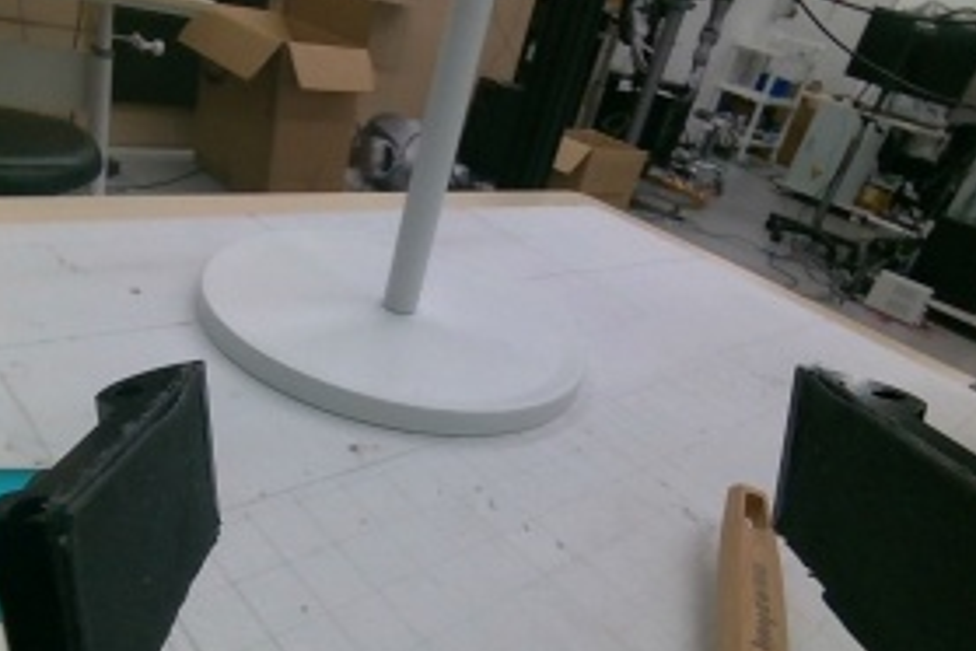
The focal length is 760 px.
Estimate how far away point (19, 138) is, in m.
1.159
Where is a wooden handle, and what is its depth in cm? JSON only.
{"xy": [750, 624], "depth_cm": 24.1}
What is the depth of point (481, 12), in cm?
34.9
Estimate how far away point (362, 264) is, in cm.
45.6
